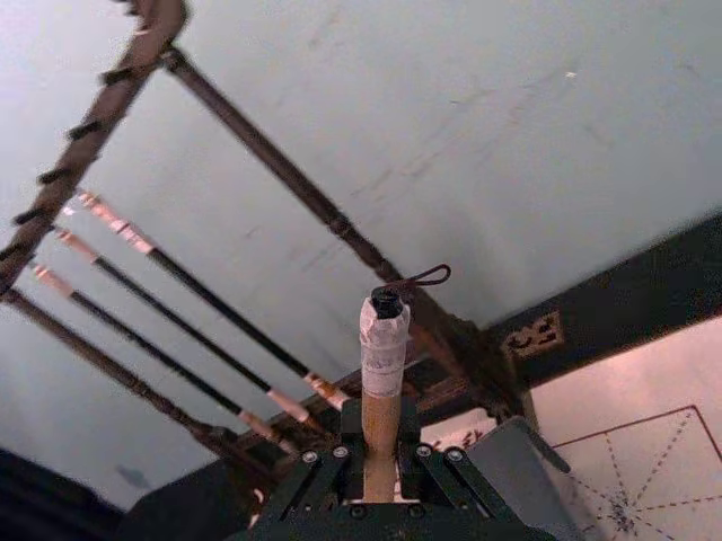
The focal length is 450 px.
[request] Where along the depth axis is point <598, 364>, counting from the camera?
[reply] Approx. 31.2 centimeters.
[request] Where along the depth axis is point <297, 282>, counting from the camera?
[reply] Approx. 45.0 centimeters.
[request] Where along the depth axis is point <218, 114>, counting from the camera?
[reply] Approx. 23.2 centimeters.
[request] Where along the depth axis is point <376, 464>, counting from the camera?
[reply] Approx. 15.7 centimeters.
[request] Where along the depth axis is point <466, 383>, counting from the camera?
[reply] Approx. 28.6 centimeters.
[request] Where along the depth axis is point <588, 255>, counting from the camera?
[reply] Approx. 37.3 centimeters.
